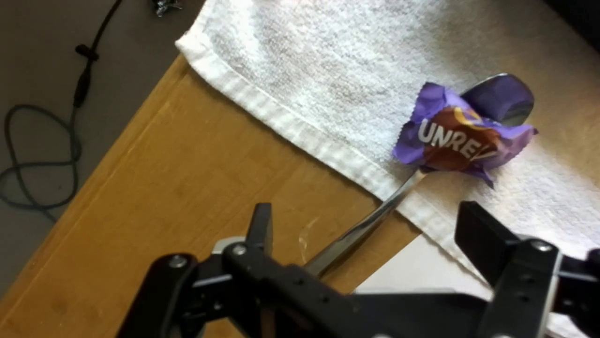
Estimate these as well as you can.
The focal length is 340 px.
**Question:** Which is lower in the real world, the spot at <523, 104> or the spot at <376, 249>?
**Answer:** It's the spot at <376, 249>.

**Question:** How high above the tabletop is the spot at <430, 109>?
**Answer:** It's 27 mm up.

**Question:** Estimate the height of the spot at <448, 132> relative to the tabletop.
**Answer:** It's 34 mm up.

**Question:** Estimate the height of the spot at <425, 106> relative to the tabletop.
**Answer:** It's 26 mm up.

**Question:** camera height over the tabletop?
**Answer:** The camera is at 207 mm.

